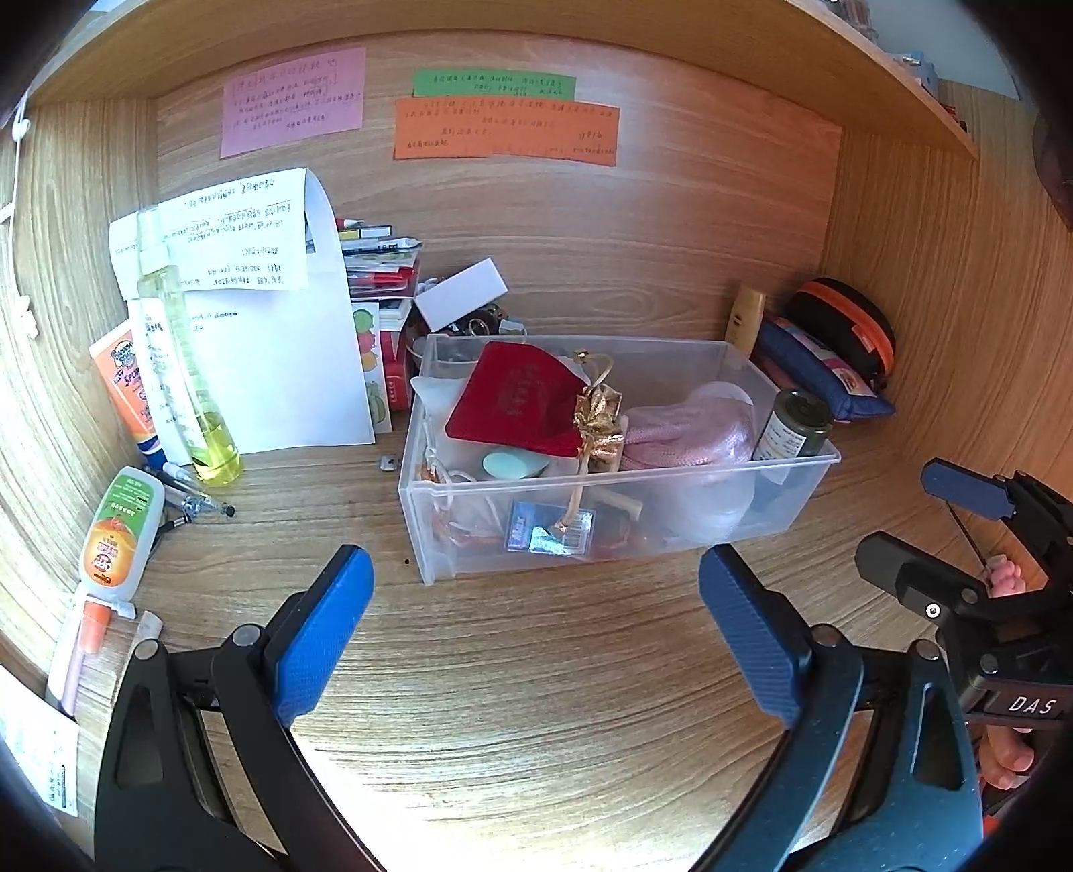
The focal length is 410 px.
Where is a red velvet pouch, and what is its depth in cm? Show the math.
Pixel: (520, 398)
Endpoints: (465, 387), (575, 406)
Size in the image = √((575 − 465)² + (406 − 387)²) = 112 px
Real size ≈ 5.9 cm
Distance from the camera = focal length × real size / size in the image = 410 × 5.9 / 112 = 21.6 cm
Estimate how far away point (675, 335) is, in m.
0.464
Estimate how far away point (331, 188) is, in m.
0.292
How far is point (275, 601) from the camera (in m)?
0.190
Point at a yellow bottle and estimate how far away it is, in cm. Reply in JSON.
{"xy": [206, 437], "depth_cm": 23.2}
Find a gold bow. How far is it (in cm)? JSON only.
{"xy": [597, 404], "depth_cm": 21.8}
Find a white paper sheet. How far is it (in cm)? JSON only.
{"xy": [277, 355], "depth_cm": 25.1}
